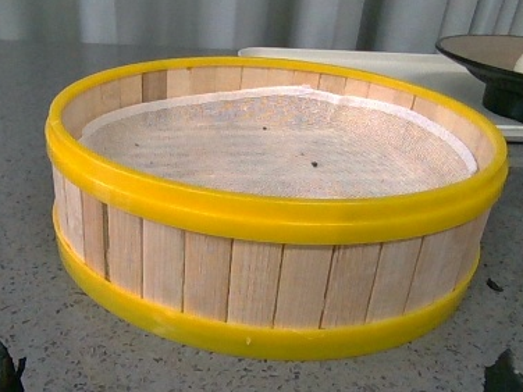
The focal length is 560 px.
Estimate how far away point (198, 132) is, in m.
0.35
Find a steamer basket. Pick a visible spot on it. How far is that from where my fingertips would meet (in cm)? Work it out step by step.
Where the fingertips would meet: pixel (246, 384), depth ≈ 10.2 cm
Steamer basket: pixel (237, 273), depth ≈ 19.6 cm
Ahead = object depth - fingertip depth = 19.6 - 10.2 = 9.4 cm
Right of the fingertips ≈ 0.5 cm
Down from the fingertips ≈ -1.9 cm
Total distance = √(ahead² + right² + down²) = √(9.4² + 0.5² + (-1.9)²) = 9.6 cm
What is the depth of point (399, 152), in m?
0.32
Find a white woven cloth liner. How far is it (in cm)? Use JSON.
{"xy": [292, 141], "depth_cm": 34.4}
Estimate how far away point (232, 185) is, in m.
0.28
